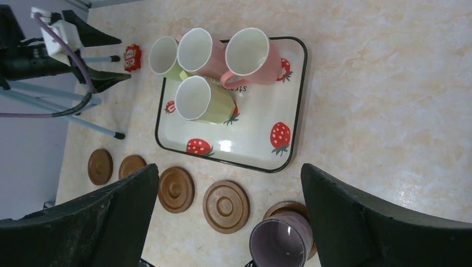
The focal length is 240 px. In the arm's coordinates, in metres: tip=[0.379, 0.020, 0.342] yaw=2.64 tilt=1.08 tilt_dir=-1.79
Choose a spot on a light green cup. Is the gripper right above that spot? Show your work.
Light green cup: pixel (203, 100)
Where the gripper would land: (315, 169)
Gap right in the picture: about -0.171 m
Gap up in the picture: about 0.122 m
Picture right, in the arm's axes = (cos(yaw), sin(yaw)) = (cos(2.64), sin(2.64)) = (-0.877, 0.481)
Picture up, in the arm's axes = (-sin(yaw), cos(yaw)) = (-0.481, -0.877)
Move = gap right * picture right + gap up * picture up = -0.171 * (-0.877, 0.481) + 0.122 * (-0.481, -0.877) = (0.091, -0.189) m
New position = tip + move = (0.379, 0.020) + (0.091, -0.189) = (0.470, -0.169) m
Length of the move = sqrt(0.091^2 + (-0.189)^2) = 0.210 m
Lined up (within 0.02 m)? 0.210 >= 0.02, so no
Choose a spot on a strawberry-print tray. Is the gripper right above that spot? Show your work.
Strawberry-print tray: pixel (250, 143)
Where the gripper would land: (315, 169)
Gap right in the picture: about -0.127 m
Gap up in the picture: about 0.053 m
Picture right, in the arm's axes = (cos(yaw), sin(yaw)) = (cos(2.64), sin(2.64)) = (-0.877, 0.481)
Picture up, in the arm's axes = (-sin(yaw), cos(yaw)) = (-0.481, -0.877)
Move = gap right * picture right + gap up * picture up = -0.127 * (-0.877, 0.481) + 0.053 * (-0.481, -0.877) = (0.086, -0.108) m
New position = tip + move = (0.379, 0.020) + (0.086, -0.108) = (0.465, -0.088) m
Length of the move = sqrt(0.086^2 + (-0.108)^2) = 0.138 m
Lined up (within 0.02 m)? 0.138 >= 0.02, so no
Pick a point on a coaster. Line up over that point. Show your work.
Coaster: pixel (225, 198)
Where the gripper would land: (315, 169)
Gap right in the picture: about -0.186 m
Gap up in the picture: about -0.063 m
Picture right, in the arm's axes = (cos(yaw), sin(yaw)) = (cos(2.64), sin(2.64)) = (-0.877, 0.481)
Picture up, in the arm's axes = (-sin(yaw), cos(yaw)) = (-0.481, -0.877)
Move = gap right * picture right + gap up * picture up = -0.186 * (-0.877, 0.481) + (-0.063) * (-0.481, -0.877) = (0.193, -0.034) m
New position = tip + move = (0.379, 0.020) + (0.193, -0.034) = (0.572, -0.014) m
Length of the move = sqrt(0.193^2 + (-0.034)^2) = 0.196 m
Lined up to begin with (within 0.02 m)? 0.196 >= 0.02, so no
